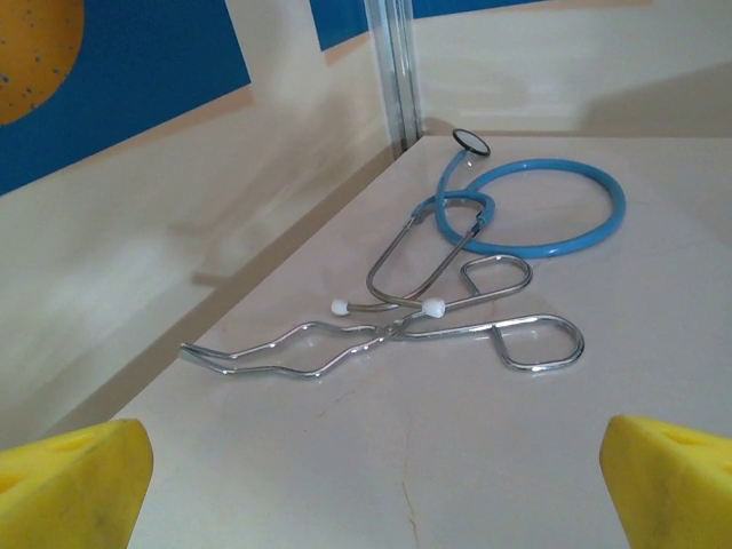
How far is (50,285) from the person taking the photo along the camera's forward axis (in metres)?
0.277

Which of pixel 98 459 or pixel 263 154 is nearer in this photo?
pixel 98 459

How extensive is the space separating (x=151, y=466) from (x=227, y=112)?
33.0 centimetres

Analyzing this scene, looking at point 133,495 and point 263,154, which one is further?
point 263,154

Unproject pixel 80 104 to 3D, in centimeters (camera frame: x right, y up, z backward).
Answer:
(-17.5, 10.4, -27.3)

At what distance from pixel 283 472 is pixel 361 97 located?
0.435 meters

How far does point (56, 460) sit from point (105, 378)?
0.281m

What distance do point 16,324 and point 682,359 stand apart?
372mm

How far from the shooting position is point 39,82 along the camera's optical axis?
25.3cm

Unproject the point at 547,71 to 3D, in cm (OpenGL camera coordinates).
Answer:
(19.8, 22.2, -48.9)

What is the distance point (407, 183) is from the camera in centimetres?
46.2

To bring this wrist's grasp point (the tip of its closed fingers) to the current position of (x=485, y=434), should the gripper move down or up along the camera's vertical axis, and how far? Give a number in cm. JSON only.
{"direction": "down", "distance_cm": 4.2}

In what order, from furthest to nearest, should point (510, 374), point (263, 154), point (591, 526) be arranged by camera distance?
1. point (263, 154)
2. point (510, 374)
3. point (591, 526)

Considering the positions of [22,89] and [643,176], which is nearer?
[22,89]

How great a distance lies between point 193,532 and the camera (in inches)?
7.98

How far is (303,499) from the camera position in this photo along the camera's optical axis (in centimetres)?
20.6

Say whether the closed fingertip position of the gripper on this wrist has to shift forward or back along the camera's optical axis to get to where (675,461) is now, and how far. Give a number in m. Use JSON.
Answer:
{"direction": "back", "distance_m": 0.022}

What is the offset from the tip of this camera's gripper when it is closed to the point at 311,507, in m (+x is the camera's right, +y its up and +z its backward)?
(-0.026, -0.071, -0.109)

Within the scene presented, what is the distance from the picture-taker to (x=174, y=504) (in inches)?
8.50

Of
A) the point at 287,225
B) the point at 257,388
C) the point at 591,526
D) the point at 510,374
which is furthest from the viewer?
the point at 287,225

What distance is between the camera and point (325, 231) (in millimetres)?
410

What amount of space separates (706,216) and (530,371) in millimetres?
201

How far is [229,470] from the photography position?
0.226m

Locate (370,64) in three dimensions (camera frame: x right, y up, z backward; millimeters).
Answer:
(4, 248, -531)

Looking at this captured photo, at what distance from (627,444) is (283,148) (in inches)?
15.78

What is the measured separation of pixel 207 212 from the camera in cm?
37.0

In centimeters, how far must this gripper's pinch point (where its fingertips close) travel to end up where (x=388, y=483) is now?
12.7
